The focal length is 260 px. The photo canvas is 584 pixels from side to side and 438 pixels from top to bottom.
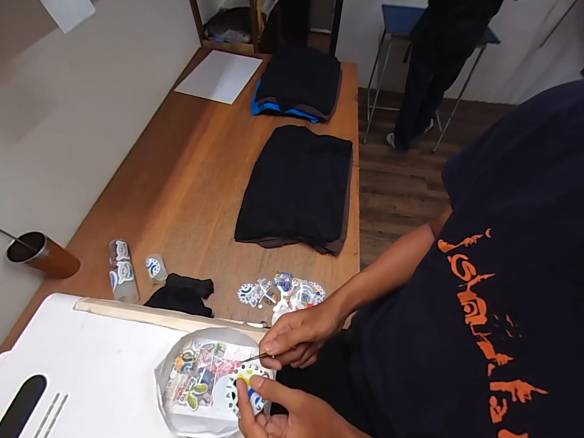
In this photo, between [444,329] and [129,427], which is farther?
[129,427]

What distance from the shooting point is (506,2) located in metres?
1.41

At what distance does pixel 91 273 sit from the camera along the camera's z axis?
76.7 centimetres

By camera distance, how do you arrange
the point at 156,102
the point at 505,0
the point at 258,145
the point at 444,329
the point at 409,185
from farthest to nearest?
1. the point at 409,185
2. the point at 505,0
3. the point at 156,102
4. the point at 258,145
5. the point at 444,329

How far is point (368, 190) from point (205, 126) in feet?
4.26

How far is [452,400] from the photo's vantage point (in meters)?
0.29

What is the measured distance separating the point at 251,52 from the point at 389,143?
1423mm

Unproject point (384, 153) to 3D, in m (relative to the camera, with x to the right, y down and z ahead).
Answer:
(0.818, -0.582, 2.286)

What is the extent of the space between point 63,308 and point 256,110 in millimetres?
952

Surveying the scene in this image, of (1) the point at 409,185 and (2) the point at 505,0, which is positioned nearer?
(2) the point at 505,0

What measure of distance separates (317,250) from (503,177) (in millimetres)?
586

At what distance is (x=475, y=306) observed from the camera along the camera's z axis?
27.7cm

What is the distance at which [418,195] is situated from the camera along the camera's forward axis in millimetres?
1998

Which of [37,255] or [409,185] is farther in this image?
[409,185]

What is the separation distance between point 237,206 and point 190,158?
31.6 centimetres

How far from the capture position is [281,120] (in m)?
1.16

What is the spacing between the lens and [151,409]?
45.0cm

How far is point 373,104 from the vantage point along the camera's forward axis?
2.51m

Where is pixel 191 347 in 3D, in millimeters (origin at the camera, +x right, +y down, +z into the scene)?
(-197, 250, 503)

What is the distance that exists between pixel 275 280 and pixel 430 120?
2269 mm

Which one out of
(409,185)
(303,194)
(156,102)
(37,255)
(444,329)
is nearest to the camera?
(444,329)

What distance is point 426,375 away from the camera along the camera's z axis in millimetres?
329

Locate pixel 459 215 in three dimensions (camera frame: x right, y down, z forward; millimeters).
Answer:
(201, -4, 310)
